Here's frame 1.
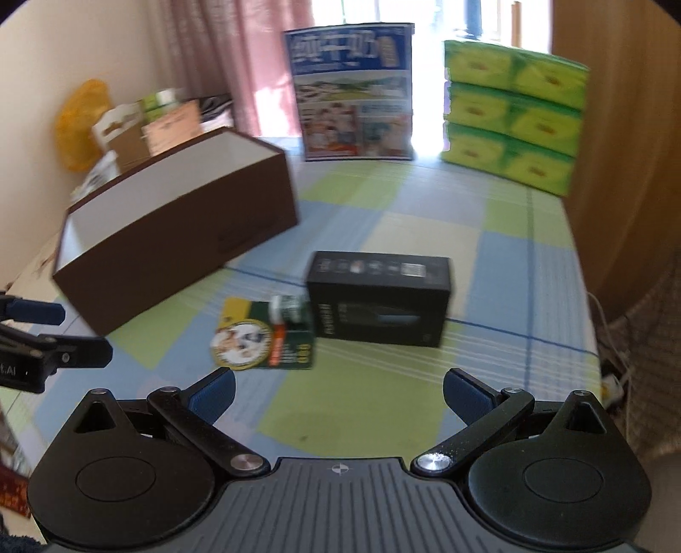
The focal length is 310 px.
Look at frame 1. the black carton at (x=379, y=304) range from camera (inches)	10.7
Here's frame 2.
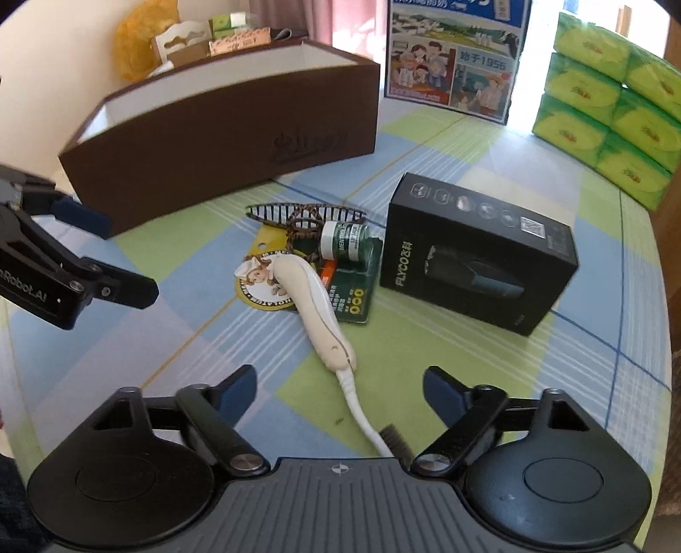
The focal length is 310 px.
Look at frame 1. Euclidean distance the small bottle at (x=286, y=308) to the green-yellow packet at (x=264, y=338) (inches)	1.6
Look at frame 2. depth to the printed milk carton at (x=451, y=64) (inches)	15.6
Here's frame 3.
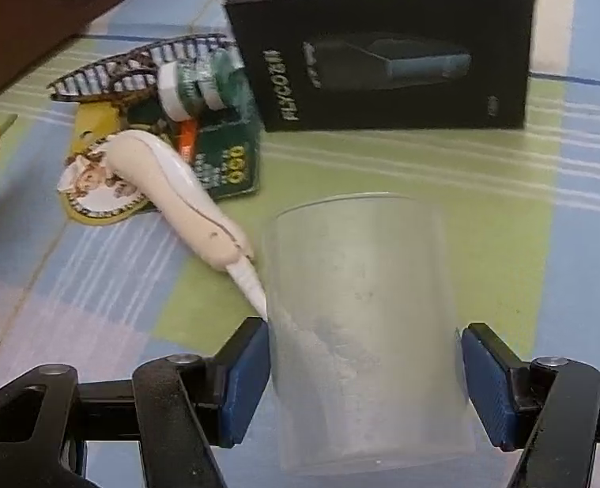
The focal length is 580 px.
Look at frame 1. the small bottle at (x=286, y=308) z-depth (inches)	12.5
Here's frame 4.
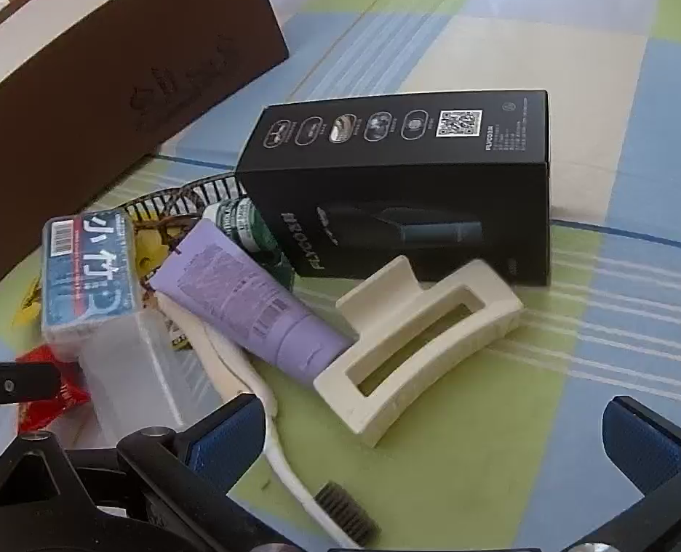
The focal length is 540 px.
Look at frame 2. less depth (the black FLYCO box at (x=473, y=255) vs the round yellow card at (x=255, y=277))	black FLYCO box
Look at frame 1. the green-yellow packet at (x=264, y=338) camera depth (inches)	12.8
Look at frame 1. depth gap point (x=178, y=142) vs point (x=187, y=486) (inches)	44.6
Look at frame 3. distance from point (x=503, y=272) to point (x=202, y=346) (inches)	4.8
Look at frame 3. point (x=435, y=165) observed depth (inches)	10.1
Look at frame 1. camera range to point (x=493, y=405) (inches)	3.5
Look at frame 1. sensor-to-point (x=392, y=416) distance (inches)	10.1
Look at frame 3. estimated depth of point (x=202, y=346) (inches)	9.2
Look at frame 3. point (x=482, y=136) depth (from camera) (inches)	10.2
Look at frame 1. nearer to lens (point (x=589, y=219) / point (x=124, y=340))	point (x=124, y=340)
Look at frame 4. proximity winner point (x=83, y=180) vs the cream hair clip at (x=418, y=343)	cream hair clip at (x=418, y=343)
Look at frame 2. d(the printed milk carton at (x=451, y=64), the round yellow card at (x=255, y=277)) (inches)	18.2
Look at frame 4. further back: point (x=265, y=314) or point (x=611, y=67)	point (x=611, y=67)
